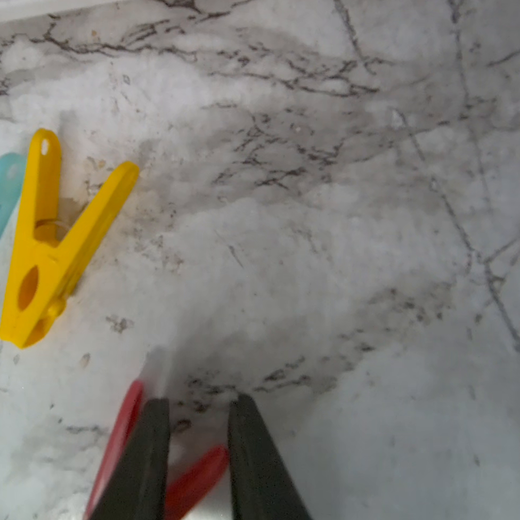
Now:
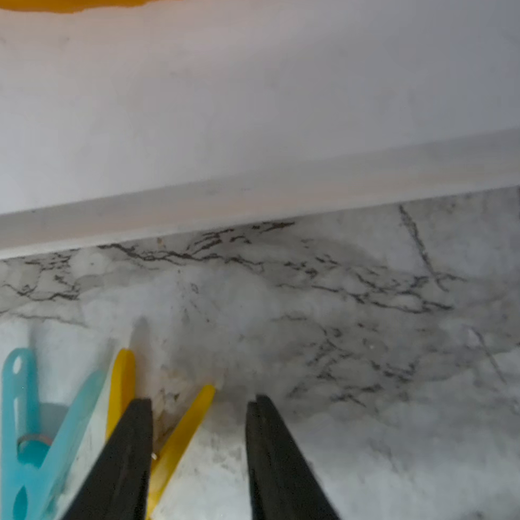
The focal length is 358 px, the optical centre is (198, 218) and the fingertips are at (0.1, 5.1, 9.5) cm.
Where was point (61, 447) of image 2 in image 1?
out of view
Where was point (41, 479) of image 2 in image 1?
out of view
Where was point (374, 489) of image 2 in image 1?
[292, 271]
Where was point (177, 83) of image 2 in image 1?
out of view
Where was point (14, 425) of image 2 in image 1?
out of view
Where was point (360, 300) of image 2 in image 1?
[289, 86]
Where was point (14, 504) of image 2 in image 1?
out of view
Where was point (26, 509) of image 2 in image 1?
out of view
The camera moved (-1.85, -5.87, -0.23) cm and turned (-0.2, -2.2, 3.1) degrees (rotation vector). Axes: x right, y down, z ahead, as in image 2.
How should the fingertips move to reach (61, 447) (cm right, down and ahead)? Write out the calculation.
Same point in image 1: out of view, so can't triangulate
Depth ≈ 10.6 cm
Right of the camera ≈ -4.1 cm
Down from the camera ≈ 6.3 cm
Offset = (right, down, depth) − fingertips = (-4.1, 6.3, 10.6) − (0.1, 5.1, 9.5) = (-4.2, 1.2, 1.1) cm
Between the fingers? maybe
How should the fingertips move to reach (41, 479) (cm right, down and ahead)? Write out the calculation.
Same point in image 1: out of view, so can't triangulate
Depth ≈ 10.5 cm
Right of the camera ≈ -4.6 cm
Down from the camera ≈ 7.2 cm
Offset = (right, down, depth) − fingertips = (-4.6, 7.2, 10.5) − (0.1, 5.1, 9.5) = (-4.7, 2.1, 1.0) cm
Between the fingers? no
